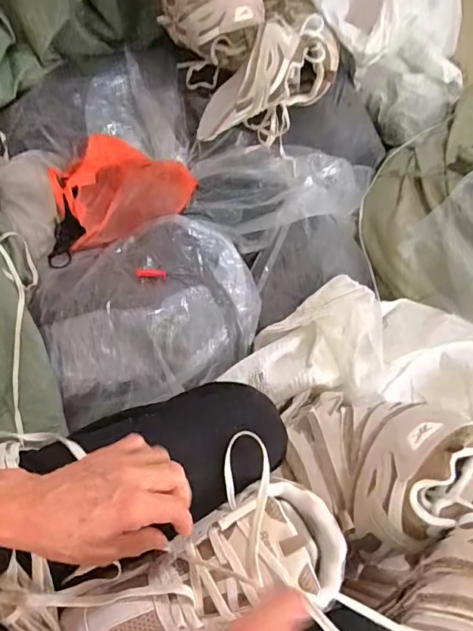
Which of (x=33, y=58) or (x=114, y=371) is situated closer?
(x=114, y=371)

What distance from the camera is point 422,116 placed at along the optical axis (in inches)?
45.62

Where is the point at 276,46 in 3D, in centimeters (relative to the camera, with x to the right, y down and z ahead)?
(5.8, -42.5, 82.2)

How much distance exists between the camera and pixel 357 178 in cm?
106.7

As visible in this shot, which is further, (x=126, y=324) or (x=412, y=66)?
(x=412, y=66)

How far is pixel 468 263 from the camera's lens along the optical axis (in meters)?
0.913

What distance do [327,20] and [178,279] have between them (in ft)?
1.763

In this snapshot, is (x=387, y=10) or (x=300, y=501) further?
(x=387, y=10)

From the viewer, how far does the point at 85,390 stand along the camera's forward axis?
66.2 cm

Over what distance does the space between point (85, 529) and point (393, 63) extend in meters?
1.186

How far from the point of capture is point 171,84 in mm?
1027

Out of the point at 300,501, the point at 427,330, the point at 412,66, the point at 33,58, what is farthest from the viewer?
the point at 412,66

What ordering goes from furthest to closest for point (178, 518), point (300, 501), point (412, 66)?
point (412, 66) → point (300, 501) → point (178, 518)

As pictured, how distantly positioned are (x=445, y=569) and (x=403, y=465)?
89mm

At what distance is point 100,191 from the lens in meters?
0.884

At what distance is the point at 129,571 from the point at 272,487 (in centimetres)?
15.0

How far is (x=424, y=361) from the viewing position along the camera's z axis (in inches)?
31.87

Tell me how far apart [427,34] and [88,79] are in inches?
29.95

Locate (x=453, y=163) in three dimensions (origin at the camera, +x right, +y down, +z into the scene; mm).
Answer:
(421, -292, 1020)

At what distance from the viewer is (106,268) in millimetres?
787

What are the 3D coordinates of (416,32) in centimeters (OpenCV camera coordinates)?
(38.2, -60.5, 115.1)

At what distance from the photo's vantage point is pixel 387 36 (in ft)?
3.168

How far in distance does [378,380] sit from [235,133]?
55.7 cm
